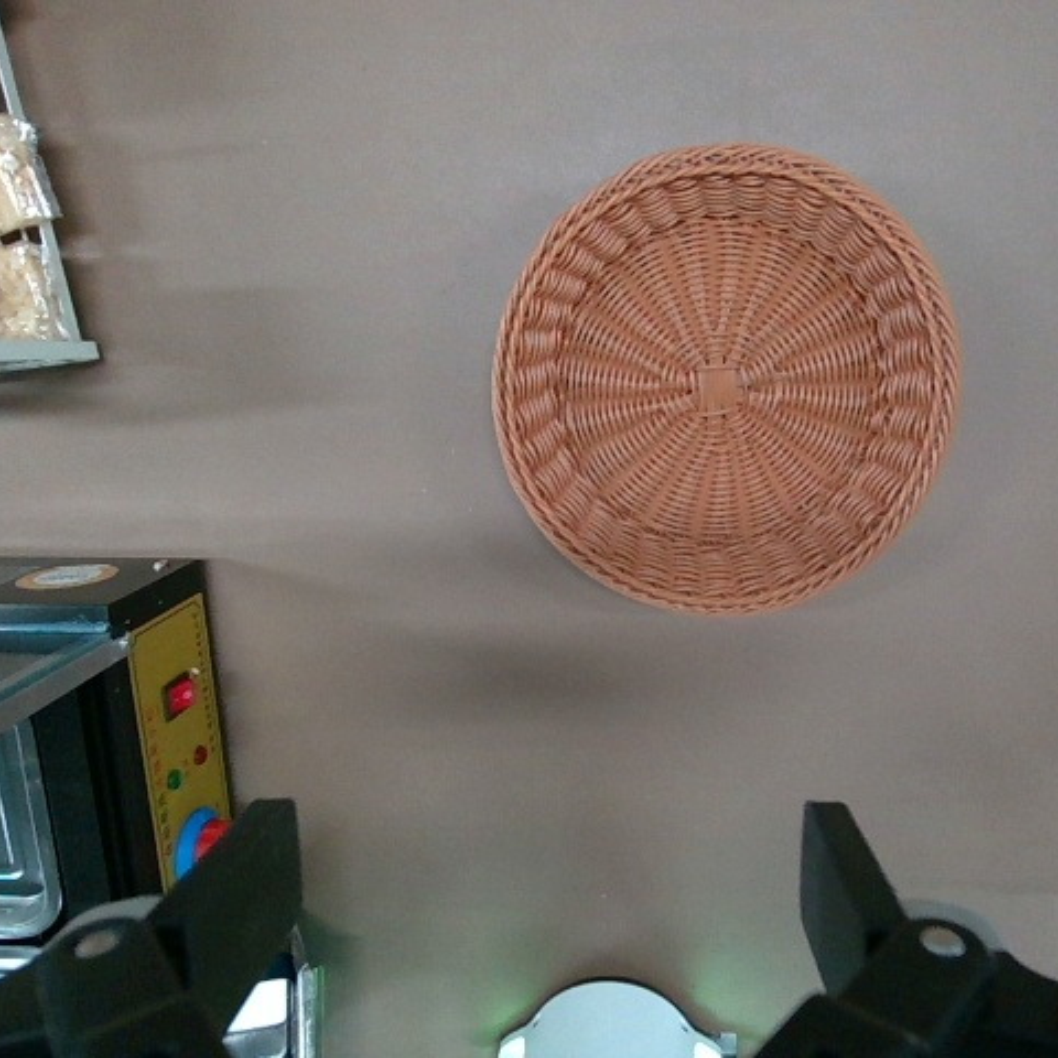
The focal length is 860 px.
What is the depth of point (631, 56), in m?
0.548
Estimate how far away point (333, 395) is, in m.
0.608
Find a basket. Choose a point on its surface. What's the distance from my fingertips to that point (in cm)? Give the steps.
Where the fingertips would meet: at (557, 814), depth ≈ 16.3 cm
Basket: at (726, 373), depth ≈ 57.8 cm
Ahead = object depth - fingertip depth = 57.8 - 16.3 = 41.5 cm
Right of the fingertips ≈ 8.3 cm
Down from the fingertips ≈ -16.5 cm
Straight-line distance = √(ahead² + right² + down²) = √(41.5² + 8.3² + (-16.5)²) = 45.4 cm
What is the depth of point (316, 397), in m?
0.608
